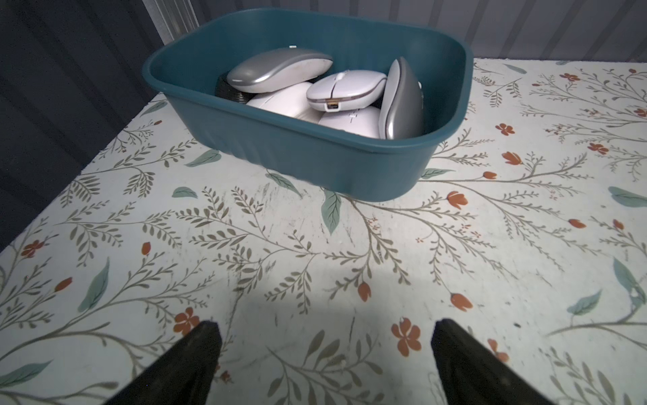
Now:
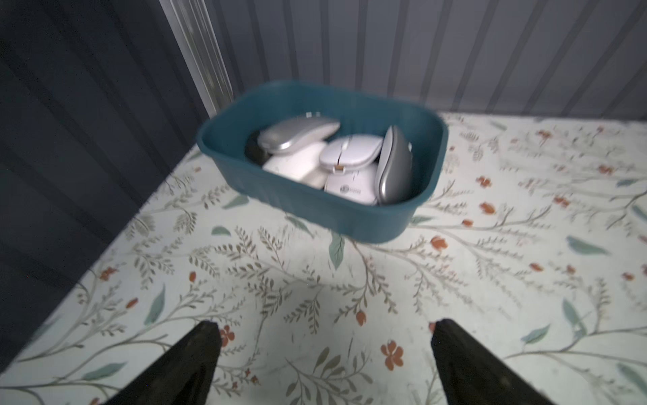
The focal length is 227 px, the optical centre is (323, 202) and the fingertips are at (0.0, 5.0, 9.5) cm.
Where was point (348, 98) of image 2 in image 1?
[341, 26]
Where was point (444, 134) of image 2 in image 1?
[468, 57]
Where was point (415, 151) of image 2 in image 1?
[425, 91]
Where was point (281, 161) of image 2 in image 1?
[258, 103]
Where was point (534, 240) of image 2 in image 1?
[571, 192]
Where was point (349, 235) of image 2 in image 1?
[347, 193]
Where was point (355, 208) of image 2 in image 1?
[358, 146]
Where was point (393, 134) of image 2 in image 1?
[400, 66]
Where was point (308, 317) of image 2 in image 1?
[296, 293]
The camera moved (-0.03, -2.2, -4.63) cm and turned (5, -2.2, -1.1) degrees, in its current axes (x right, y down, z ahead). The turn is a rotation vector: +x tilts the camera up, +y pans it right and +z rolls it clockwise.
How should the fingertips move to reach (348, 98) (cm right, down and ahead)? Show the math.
Same point in image 1: (341, 26)
Lens distortion: small
With the camera's turn undone = (341, 26) rotated by (-5, 2.2, 1.1) degrees = (351, 56)
Disparity in y = 56 − 98 = -42 px
Pixels from centre = 56 − 202 = -146 px
Depth = (focal length × move down − pixels from centre × move ahead) / disparity = (227 × (-2.2) − (-146) × (-4.63)) / (-42) = (-499.4 − 675.98) / (-42) = -1175.38 / (-42) = 28.0 cm
Right of the camera ≈ 3.1 cm
Down from the camera ≈ -12.0 cm
Offset = (right, down, depth) − fingertips = (3.1, -12.0, 28.0) − (0.0, 5.0, 9.5) = (3.1, -17.0, 18.5) cm
Between the fingers? no
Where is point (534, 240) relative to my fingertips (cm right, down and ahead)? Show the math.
Same point in image 1: (571, 192)
Lens distortion: small
With the camera's turn undone = (571, 192) rotated by (-5, 2.2, 1.1) degrees = (591, 217)
Disparity in x = 591 − 534 = 57 px
Pixels from centre = 591 − 323 = 268 px
Depth = (focal length × move right − pixels from centre × move ahead) / disparity = (227 × (-0.03) − 268 × (-4.63)) / 57 = (-6.81 − (-1240.84)) / 57 = 1234.03 / 57 = 21.6 cm
Right of the camera ≈ 20.2 cm
Down from the camera ≈ 3.4 cm
Offset = (right, down, depth) − fingertips = (20.2, 3.4, 21.6) − (0.0, 5.0, 9.5) = (20.2, -1.6, 12.1) cm
Between the fingers? no
